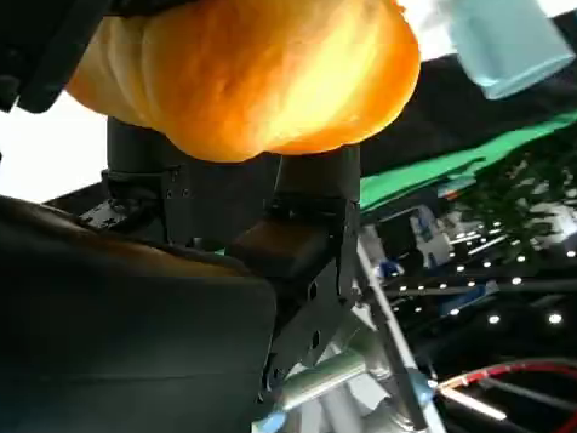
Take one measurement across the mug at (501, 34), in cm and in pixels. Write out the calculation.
Physical size ~ 8.1 cm
Edge pixels: (459, 60), (542, 10)
Size in pixels = sqrt((542 - 459)**2 + (60 - 10)**2) = 97 px
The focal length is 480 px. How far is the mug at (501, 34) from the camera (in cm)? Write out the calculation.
Distance = focal length * physical size / size in pixels = 480 * 8.1 / 97 = 40.1 cm
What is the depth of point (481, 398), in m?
4.46
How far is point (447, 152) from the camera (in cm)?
86.4
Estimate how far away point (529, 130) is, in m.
0.95
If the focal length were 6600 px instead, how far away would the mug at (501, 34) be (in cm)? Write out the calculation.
Distance = focal length * physical size / size in pixels = 6600 * 8.1 / 97 = 551.1 cm
